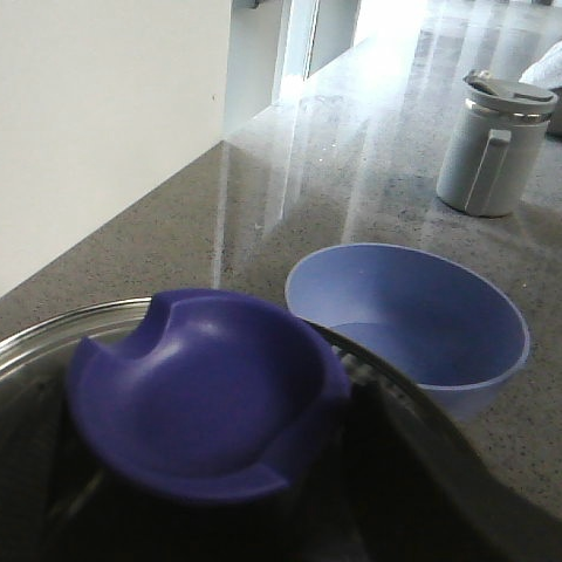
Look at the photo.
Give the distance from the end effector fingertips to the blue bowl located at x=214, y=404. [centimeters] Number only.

0.4

